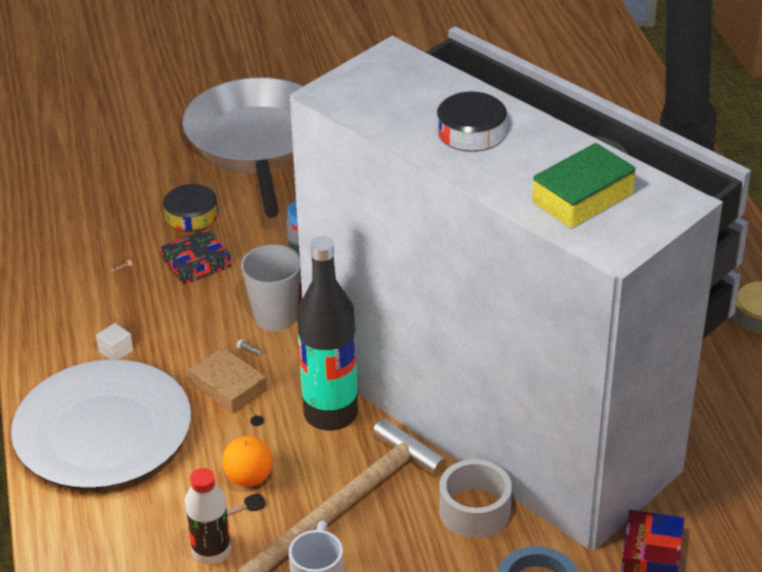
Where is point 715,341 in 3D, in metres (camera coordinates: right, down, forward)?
(0.484, 0.081, 2.408)

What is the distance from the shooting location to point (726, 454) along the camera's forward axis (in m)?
2.239

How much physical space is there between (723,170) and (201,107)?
3.606 ft

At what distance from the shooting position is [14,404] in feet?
7.657

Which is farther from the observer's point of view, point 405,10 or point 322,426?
point 405,10

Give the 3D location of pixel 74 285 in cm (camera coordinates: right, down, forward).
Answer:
(-46.5, -0.1, 252.7)

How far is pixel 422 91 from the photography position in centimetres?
210.4

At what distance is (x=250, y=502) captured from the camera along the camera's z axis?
2.182 m

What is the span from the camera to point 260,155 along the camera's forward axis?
2.765 metres

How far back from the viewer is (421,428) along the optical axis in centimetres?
226.3

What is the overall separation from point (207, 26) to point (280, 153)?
0.435 metres

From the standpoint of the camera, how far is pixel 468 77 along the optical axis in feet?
6.977

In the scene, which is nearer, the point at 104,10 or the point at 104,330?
the point at 104,330

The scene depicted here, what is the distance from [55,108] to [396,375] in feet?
3.188

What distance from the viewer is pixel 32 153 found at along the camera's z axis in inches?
109.72

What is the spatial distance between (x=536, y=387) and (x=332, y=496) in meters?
0.323

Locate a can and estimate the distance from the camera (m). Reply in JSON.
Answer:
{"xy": [471, 121], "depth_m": 1.992}

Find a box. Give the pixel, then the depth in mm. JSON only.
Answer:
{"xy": [228, 379], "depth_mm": 2324}

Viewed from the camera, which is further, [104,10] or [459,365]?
[104,10]
